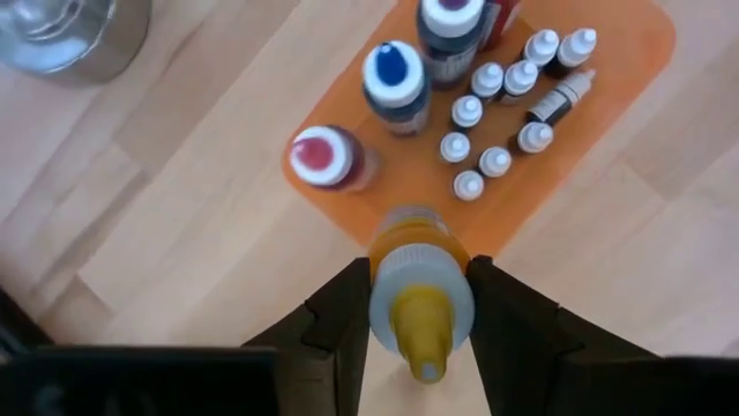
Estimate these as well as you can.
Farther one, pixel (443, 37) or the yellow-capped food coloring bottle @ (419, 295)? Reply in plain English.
Pixel (443, 37) is further away.

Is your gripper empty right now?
No, it's holding a bottle.

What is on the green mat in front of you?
The mat is orange, not green; it holds several bottles.

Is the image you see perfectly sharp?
No, it's somewhat soft and blurry.

